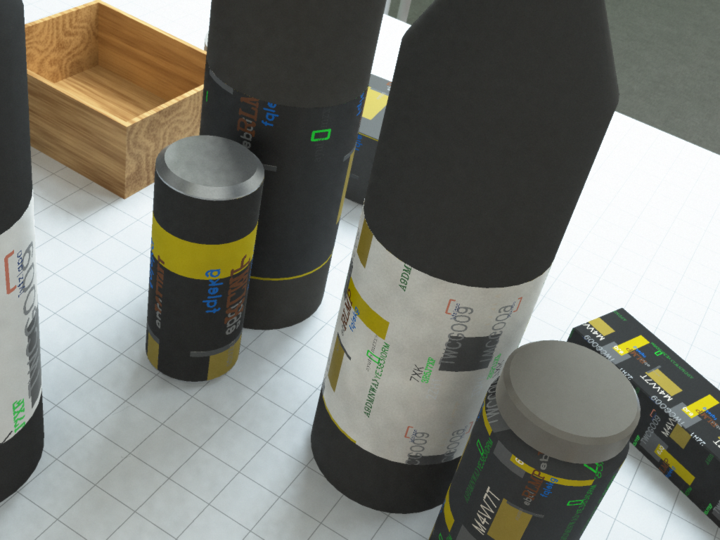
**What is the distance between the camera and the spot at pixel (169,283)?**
Maybe 46.6 cm.

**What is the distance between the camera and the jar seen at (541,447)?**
Maybe 34.4 cm.

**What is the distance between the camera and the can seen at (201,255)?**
Maybe 45.0 cm.

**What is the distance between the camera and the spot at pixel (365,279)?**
Maybe 40.1 cm.

